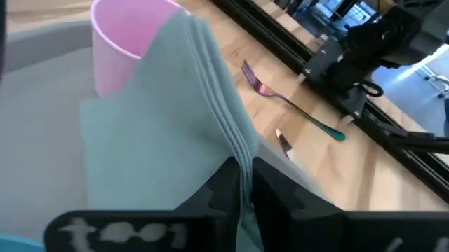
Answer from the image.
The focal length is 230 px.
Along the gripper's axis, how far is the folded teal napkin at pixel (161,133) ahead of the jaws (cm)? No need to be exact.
3 cm
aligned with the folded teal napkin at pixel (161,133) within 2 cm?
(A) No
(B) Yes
A
